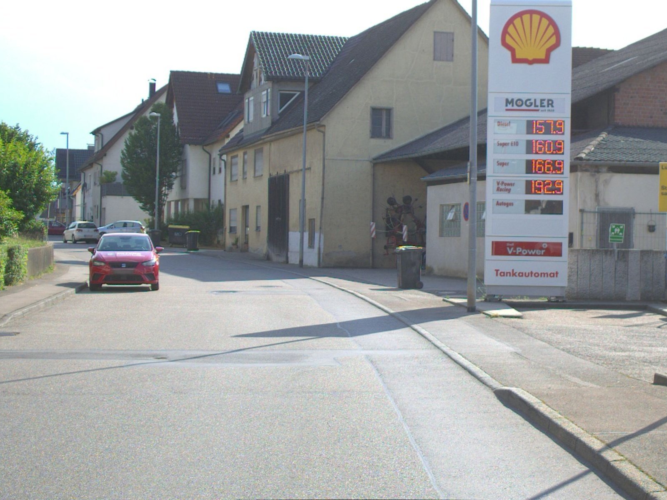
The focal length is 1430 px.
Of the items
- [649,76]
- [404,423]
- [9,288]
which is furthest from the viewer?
[649,76]

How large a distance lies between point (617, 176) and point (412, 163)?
71.3 ft

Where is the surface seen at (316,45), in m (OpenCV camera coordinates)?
(-0.80, -9.77, 68.75)

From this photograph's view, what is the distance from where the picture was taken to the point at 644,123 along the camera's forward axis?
45.1 m

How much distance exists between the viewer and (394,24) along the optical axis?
65554 mm

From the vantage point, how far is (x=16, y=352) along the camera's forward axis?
18822mm

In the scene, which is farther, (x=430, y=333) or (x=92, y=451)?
(x=430, y=333)

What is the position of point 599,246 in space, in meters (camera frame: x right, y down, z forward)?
(6.61, -0.09, 35.40)

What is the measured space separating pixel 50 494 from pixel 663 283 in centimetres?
2305

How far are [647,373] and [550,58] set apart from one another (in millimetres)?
14731

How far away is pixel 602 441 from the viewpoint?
9735mm

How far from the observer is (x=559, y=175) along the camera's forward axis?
29.0 m

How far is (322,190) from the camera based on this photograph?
5870 centimetres

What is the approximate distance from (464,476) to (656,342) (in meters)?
11.6

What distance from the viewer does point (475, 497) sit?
329 inches

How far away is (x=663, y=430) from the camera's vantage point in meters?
10.2

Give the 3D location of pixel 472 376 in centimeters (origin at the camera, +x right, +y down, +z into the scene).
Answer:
(150, 136, 1543)

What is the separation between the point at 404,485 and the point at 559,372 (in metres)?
6.97

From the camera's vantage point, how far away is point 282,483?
28.3 ft

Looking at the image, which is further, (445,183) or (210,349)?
(445,183)

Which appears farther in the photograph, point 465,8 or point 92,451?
point 465,8

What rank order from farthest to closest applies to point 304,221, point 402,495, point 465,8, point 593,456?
point 304,221 > point 465,8 > point 593,456 > point 402,495

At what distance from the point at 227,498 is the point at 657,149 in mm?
32138
